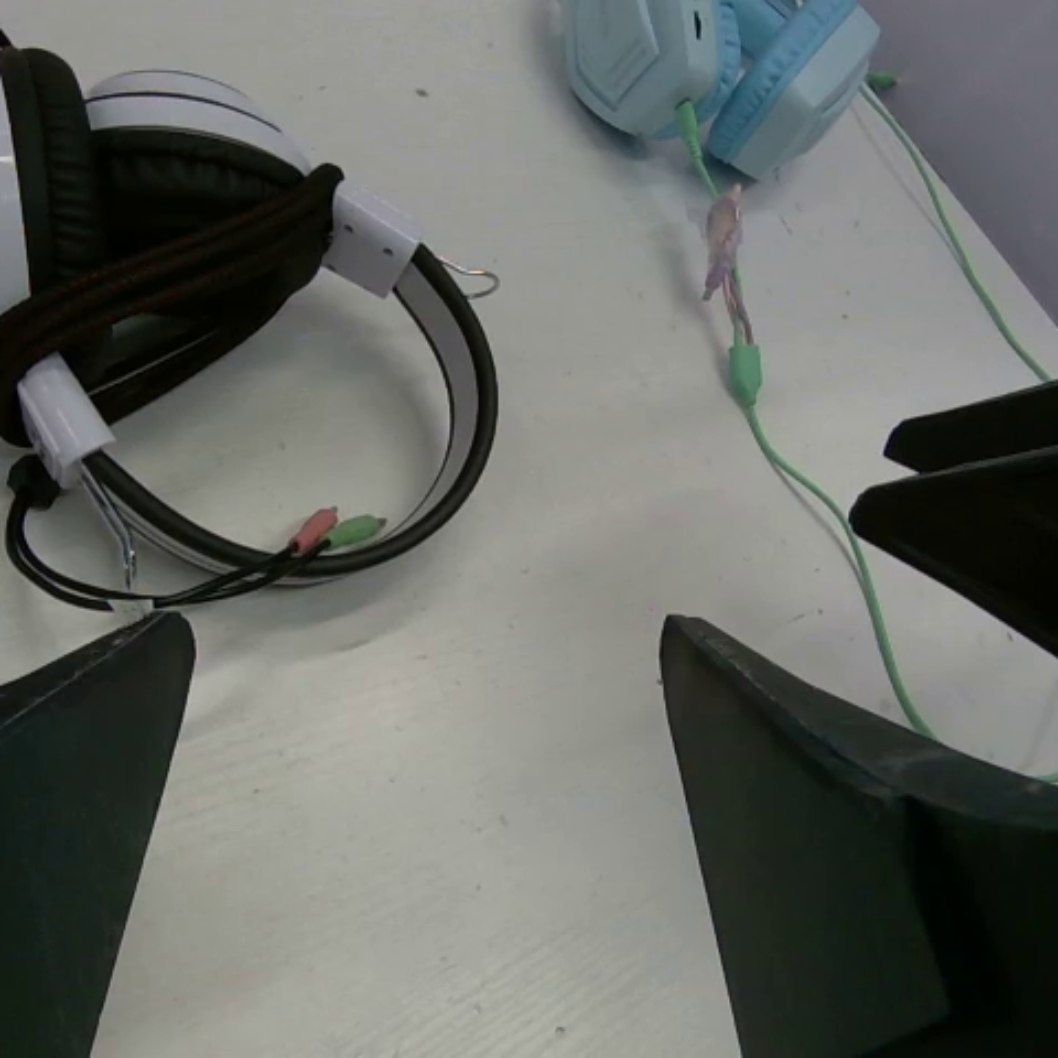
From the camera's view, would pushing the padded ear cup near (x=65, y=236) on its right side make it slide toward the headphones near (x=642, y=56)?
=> no
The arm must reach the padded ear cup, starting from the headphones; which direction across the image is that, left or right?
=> left
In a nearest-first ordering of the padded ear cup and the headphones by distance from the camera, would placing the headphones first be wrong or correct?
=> wrong
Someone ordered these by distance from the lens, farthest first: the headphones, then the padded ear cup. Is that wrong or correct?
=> correct
